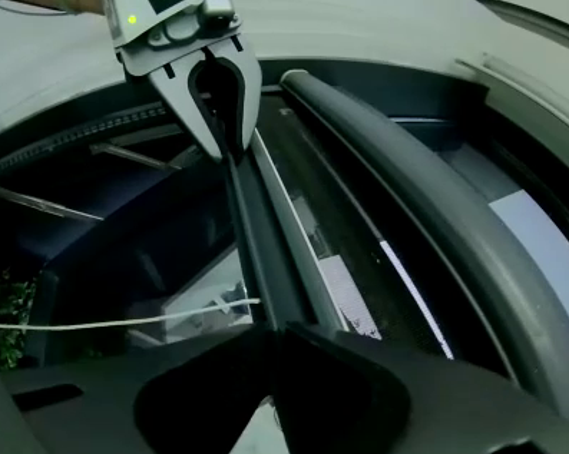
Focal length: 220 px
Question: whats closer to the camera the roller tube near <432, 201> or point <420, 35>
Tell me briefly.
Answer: The roller tube near <432, 201> is in front.

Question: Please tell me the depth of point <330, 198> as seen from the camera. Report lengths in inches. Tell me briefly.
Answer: It's roughly 6.5 inches from the lens.

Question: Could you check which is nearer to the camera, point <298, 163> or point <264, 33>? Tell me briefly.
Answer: Point <298, 163>, I think.

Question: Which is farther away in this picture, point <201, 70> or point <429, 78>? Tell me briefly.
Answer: Probably point <429, 78>.

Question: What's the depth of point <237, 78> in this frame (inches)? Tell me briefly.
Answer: Roughly 6.3 inches.

